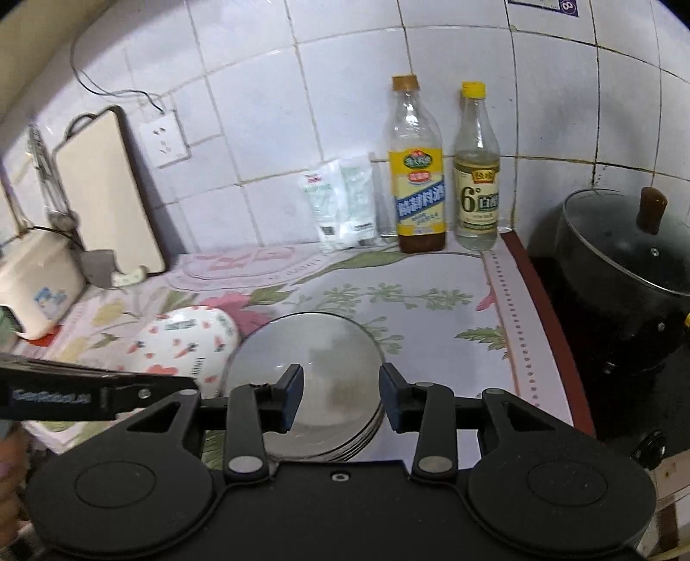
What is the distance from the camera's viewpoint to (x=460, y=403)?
0.09m

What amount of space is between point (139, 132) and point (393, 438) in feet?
2.06

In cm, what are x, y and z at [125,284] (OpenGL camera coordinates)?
(-46.9, 3.4, -59.0)

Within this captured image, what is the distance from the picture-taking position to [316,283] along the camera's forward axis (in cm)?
45.4

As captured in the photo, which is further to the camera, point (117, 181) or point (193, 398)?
point (117, 181)

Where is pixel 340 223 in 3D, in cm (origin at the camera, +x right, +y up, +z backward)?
(0.2, 11.7, -48.2)

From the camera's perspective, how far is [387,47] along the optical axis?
0.34m

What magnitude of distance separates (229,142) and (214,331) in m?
0.32

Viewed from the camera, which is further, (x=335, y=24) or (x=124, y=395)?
(x=335, y=24)

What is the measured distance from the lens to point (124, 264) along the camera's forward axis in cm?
59.7

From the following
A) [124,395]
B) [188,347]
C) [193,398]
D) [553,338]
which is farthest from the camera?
[188,347]

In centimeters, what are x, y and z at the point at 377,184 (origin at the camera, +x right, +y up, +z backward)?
(5.9, 17.8, -47.2)

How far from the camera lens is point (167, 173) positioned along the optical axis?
0.51 metres

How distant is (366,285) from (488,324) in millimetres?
173

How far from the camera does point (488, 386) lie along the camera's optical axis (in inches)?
11.23

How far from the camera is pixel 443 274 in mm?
427

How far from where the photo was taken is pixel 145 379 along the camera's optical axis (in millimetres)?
175

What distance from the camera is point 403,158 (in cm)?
38.8

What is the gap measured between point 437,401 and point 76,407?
0.20 metres

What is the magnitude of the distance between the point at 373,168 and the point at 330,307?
226mm

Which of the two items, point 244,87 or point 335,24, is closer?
point 335,24

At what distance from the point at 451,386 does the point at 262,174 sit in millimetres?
431

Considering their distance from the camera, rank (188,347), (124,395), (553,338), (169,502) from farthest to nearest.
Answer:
(188,347), (553,338), (124,395), (169,502)
